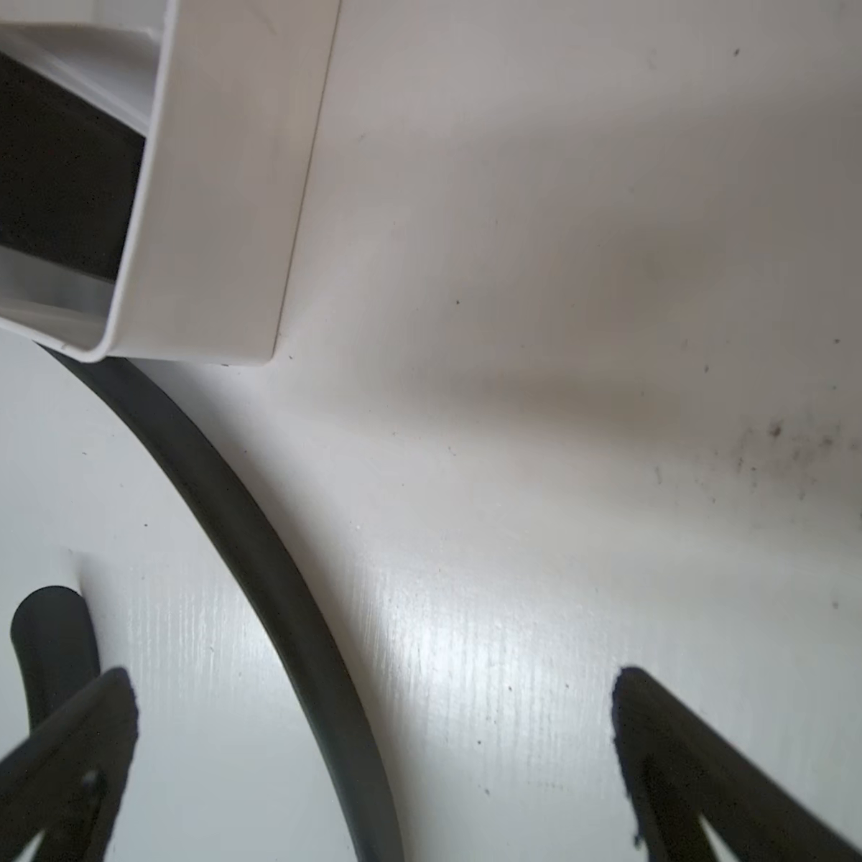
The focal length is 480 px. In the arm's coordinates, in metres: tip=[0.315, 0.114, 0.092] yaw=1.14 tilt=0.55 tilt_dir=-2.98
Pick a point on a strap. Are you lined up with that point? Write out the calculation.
Strap: at (266, 536)
Spot straight below the gripper: (442, 570)
Error right in the image: about -0.069 m
Error up in the image: about 0.007 m
Image right, in the arm's axes = (cos(yaw), sin(yaw)) = (cos(1.14), sin(1.14)) = (0.418, 0.909)
Image up, in the arm's axes = (-sin(yaw), cos(yaw)) = (-0.909, 0.418)
Move = error right * image right + error up * image up = -0.069 * (0.418, 0.909) + 0.007 * (-0.909, 0.418) = (-0.035, -0.060) m
Goal = tip + move = (0.315, 0.114) + (-0.035, -0.060) = (0.280, 0.054) m
Length of the move = sqrt((-0.035)^2 + (-0.060)^2) = 0.069 m
Lined up (within 0.02 m)? 0.069 >= 0.02, so no
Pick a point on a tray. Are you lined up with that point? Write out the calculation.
Tray: at (229, 187)
Spot straight below the gripper: (442, 570)
Error right in the image: about -0.058 m
Error up in the image: about 0.117 m
Image right, in the arm's axes = (cos(yaw), sin(yaw)) = (cos(1.14), sin(1.14)) = (0.418, 0.909)
Image up, in the arm's axes = (-sin(yaw), cos(yaw)) = (-0.909, 0.418)
Move = error right * image right + error up * image up = -0.058 * (0.418, 0.909) + 0.117 * (-0.909, 0.418) = (-0.131, -0.004) m
Goal = tip + move = (0.315, 0.114) + (-0.131, -0.004) = (0.184, 0.110) m
Length of the move = sqrt((-0.131)^2 + (-0.004)^2) = 0.131 m
Lined up (within 0.02 m)? 0.131 >= 0.02, so no
